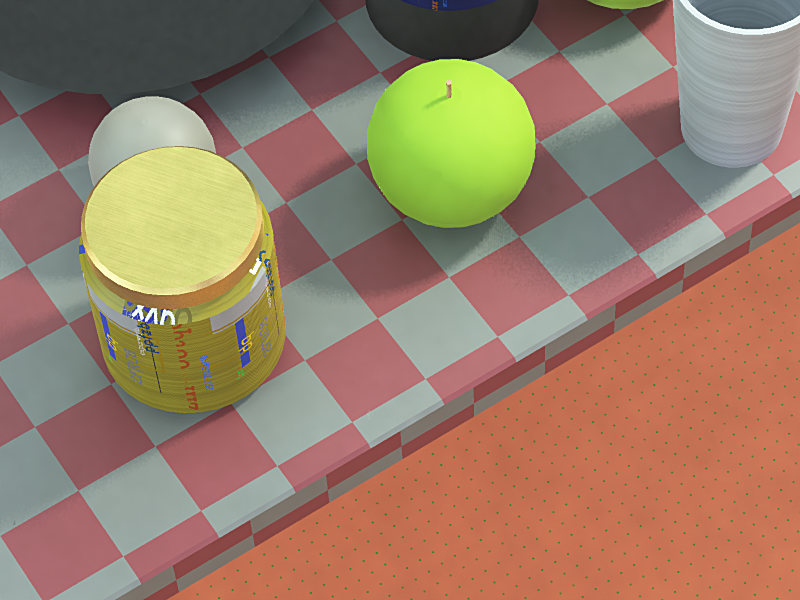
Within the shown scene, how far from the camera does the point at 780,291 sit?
2.000m

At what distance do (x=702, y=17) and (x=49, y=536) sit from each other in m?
0.369

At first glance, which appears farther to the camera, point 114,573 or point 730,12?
point 730,12

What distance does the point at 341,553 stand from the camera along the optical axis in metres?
1.891

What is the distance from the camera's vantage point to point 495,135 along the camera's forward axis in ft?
3.889

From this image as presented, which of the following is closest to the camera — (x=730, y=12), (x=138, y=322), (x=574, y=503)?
(x=138, y=322)

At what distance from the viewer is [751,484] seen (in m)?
1.910

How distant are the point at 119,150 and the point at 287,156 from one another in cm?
9.8

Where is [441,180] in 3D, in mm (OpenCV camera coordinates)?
(19, -54, 1185)

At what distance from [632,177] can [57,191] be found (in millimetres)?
277

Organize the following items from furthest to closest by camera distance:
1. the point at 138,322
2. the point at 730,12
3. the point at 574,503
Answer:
the point at 574,503 > the point at 730,12 > the point at 138,322

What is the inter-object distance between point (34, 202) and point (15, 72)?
66mm

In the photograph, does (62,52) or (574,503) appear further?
(574,503)

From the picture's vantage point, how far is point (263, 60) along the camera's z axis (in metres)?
1.297

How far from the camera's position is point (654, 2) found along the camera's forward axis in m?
1.283

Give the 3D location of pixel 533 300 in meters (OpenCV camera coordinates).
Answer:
(0.062, 0.000, 1.213)

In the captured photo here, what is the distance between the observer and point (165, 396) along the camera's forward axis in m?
1.169

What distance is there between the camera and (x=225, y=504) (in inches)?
45.68

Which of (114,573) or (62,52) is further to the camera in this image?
(62,52)

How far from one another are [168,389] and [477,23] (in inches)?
9.75

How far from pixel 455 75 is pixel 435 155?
41mm

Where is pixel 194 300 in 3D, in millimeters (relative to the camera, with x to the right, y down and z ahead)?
(-87, 0, 1110)

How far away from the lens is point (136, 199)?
3.706ft
